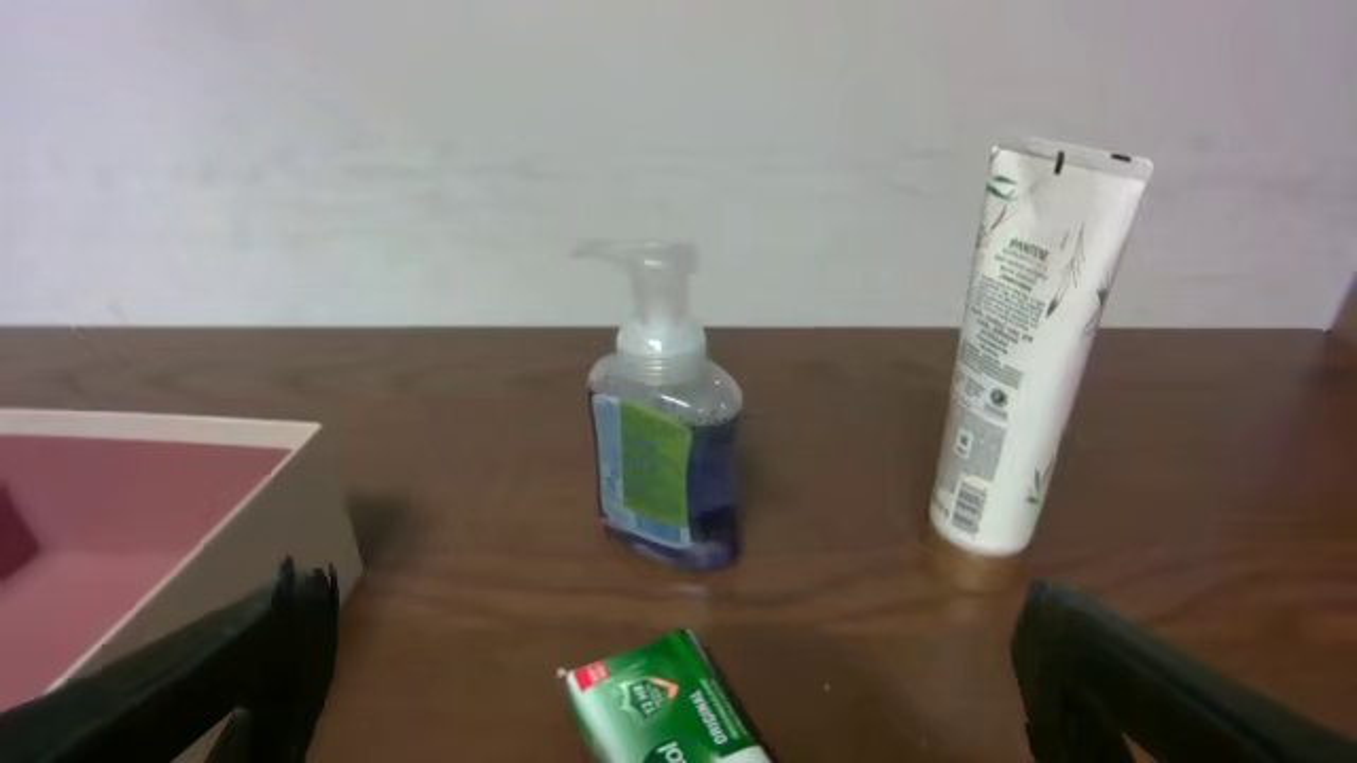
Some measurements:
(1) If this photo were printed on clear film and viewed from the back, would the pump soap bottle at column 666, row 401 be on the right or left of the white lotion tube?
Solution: Right
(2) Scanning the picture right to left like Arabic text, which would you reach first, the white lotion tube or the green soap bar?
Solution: The white lotion tube
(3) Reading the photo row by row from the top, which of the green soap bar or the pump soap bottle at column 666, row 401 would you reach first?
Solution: The pump soap bottle
